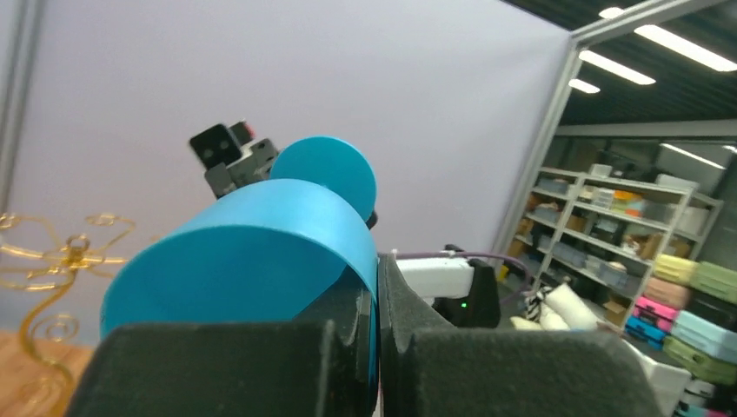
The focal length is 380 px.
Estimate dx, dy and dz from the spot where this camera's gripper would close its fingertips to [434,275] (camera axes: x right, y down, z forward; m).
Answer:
(0.079, 0.066, 0.352)

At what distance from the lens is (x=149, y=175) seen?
0.751 m

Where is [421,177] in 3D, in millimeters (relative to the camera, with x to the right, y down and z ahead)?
(100, -76, 822)

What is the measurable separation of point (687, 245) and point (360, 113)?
4296 mm

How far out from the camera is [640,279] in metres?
3.759

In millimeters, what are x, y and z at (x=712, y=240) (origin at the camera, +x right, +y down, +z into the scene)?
(3194, 264, 3509)

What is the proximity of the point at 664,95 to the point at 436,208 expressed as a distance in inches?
156.48

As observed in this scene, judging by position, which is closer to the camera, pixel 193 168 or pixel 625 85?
pixel 193 168

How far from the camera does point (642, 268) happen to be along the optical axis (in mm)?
3778

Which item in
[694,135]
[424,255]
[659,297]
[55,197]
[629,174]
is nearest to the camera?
[424,255]

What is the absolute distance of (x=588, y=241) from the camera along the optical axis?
14.215ft

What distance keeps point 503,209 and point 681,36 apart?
9.265ft

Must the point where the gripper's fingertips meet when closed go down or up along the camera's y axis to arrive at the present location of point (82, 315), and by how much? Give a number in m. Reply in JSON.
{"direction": "down", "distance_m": 0.202}

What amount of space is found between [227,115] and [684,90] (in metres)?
4.159

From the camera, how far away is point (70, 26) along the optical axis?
2.216ft

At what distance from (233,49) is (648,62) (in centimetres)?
368.4

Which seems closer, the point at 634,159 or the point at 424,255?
the point at 424,255

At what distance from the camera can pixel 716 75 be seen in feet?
9.764

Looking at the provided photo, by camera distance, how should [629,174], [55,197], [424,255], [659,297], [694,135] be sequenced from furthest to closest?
[629,174] → [694,135] → [659,297] → [55,197] → [424,255]

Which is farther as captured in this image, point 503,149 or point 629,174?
point 629,174

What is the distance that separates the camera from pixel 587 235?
168.50 inches

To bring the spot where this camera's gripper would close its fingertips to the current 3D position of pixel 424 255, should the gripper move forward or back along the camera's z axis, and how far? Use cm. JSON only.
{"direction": "forward", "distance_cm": 39.5}

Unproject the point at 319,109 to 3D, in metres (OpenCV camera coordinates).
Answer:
(-0.114, -0.209, 0.764)

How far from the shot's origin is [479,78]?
79.1cm

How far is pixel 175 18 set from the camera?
0.695 m

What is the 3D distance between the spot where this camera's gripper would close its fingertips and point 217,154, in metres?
0.280

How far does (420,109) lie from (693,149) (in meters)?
4.417
